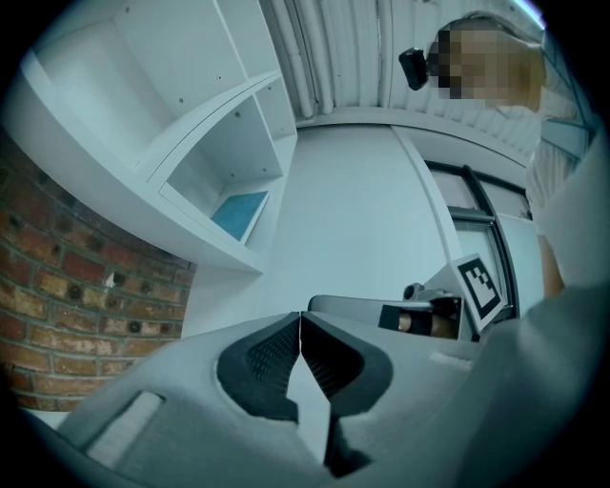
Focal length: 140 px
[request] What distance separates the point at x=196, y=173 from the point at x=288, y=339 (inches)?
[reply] around 20.3 inches
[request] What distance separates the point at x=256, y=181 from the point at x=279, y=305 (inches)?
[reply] around 20.5 inches
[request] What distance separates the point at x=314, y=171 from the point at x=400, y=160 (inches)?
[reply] around 26.2 inches
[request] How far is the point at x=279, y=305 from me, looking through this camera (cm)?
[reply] around 61.2 centimetres
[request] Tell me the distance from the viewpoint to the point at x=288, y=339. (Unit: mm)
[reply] around 86 millimetres
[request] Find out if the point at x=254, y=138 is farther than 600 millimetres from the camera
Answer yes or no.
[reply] no
